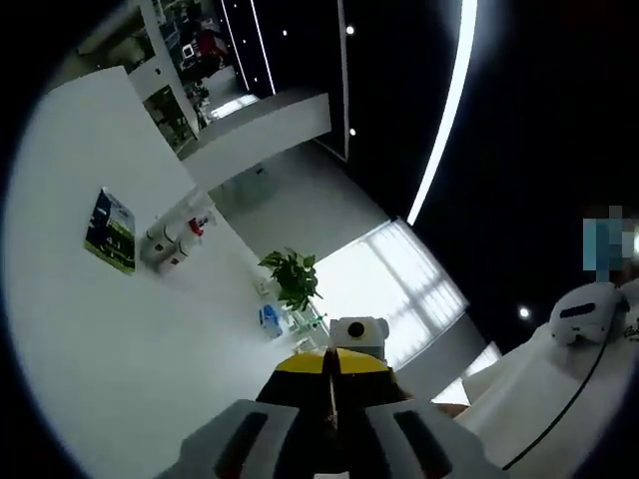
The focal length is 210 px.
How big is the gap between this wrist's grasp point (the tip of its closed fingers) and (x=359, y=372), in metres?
0.046

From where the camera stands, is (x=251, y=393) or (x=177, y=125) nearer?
(x=251, y=393)

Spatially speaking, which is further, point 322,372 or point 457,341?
point 457,341

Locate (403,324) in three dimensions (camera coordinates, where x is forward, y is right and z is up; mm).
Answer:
(2370, 923, -877)

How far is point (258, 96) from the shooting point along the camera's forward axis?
174.29 inches

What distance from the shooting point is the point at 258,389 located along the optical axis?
0.440m

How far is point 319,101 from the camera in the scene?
2323mm

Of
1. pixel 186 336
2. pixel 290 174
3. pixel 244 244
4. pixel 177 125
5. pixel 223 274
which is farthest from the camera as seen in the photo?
pixel 290 174

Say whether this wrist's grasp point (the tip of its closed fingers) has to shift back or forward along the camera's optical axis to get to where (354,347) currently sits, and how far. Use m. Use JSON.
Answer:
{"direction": "forward", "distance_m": 0.138}

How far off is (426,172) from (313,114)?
176.0 cm

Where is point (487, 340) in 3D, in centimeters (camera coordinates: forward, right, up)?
(215.5, 224.3, -123.3)

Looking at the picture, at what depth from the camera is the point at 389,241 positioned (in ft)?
9.281

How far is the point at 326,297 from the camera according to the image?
2.548 metres

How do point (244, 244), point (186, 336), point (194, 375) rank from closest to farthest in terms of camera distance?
1. point (194, 375)
2. point (186, 336)
3. point (244, 244)

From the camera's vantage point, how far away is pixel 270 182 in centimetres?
325.7

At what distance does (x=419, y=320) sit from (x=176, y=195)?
105.19 inches

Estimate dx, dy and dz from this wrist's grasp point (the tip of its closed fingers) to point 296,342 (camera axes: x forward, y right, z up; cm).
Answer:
(109.7, -19.9, -50.6)

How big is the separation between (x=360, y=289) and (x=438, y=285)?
3.537 feet

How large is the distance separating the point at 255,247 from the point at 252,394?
2576 mm

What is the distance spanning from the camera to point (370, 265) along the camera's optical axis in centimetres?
269.9

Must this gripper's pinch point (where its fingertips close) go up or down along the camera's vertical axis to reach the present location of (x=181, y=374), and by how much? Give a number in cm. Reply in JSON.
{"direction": "down", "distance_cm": 14.6}

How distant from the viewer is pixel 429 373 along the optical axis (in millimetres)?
2072

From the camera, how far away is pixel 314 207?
9.995 ft

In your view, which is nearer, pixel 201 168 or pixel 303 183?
pixel 201 168

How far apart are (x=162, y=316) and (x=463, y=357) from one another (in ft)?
9.961

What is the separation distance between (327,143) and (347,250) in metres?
2.097

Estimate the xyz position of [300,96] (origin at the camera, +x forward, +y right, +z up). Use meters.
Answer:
(2.300, -0.392, 2.161)
